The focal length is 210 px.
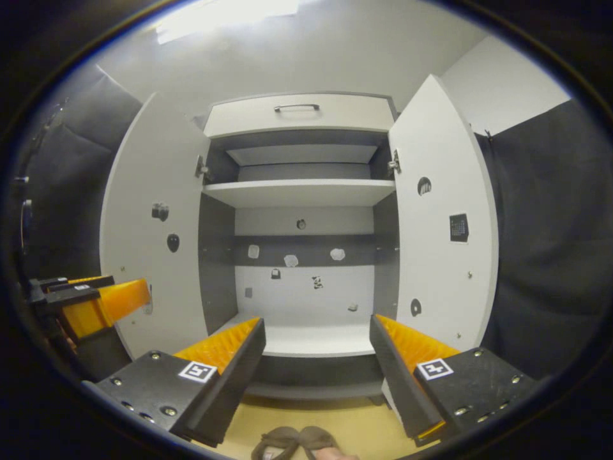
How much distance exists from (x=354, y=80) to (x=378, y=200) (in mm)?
1659

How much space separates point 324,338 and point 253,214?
1.724ft

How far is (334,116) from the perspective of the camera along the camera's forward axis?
1.477 feet

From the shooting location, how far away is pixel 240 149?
579 millimetres

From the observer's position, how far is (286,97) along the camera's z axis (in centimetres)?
46.9

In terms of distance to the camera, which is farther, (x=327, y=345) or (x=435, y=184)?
(x=327, y=345)

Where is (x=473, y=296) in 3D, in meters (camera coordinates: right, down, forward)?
(0.210, 0.095, 0.181)

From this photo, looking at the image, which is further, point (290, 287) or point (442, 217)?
point (290, 287)

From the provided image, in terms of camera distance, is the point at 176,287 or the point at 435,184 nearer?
the point at 435,184

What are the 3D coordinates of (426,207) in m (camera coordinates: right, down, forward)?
(0.211, -0.046, 0.317)

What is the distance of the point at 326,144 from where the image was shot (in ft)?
1.809

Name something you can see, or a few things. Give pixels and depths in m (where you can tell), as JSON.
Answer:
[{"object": "open white shoe cabinet", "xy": [302, 342], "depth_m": 0.463}, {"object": "yellow wooden floor", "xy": [354, 427]}]

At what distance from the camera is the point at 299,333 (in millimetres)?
526

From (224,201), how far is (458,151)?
62.7 centimetres

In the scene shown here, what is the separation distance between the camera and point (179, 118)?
0.307 meters

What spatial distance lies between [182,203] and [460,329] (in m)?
0.562

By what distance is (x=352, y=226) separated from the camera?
0.698 m

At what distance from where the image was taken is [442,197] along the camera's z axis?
0.265 metres
